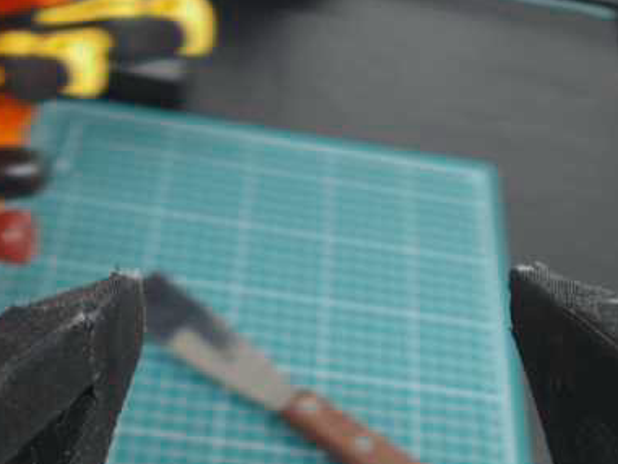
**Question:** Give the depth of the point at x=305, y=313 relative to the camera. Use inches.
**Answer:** 22 inches

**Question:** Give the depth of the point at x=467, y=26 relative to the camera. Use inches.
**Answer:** 32 inches

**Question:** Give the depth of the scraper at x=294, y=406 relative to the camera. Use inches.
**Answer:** 20 inches

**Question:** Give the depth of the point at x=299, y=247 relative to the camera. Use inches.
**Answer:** 24 inches

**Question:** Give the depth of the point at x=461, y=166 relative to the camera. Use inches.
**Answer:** 27 inches

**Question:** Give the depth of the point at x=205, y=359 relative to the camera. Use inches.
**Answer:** 21 inches

